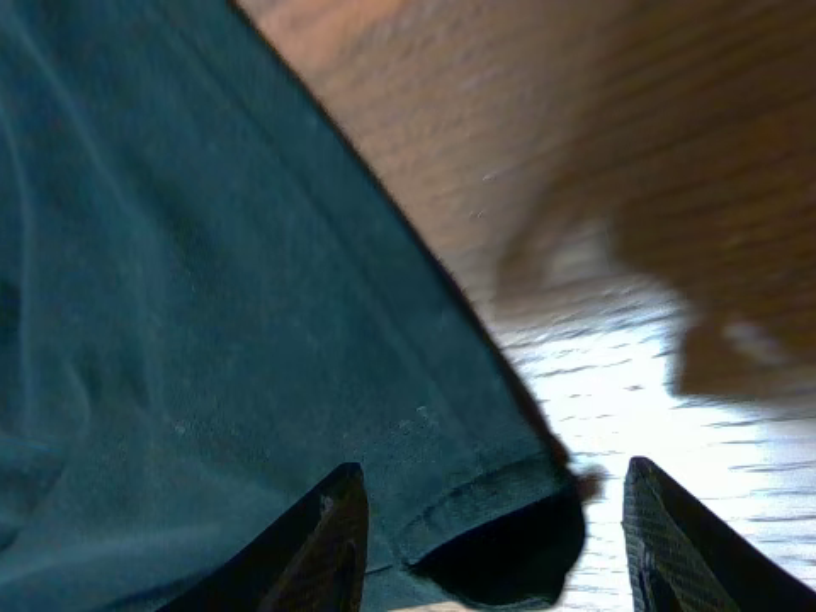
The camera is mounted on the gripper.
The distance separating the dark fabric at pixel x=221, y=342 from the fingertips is 10.9 cm.
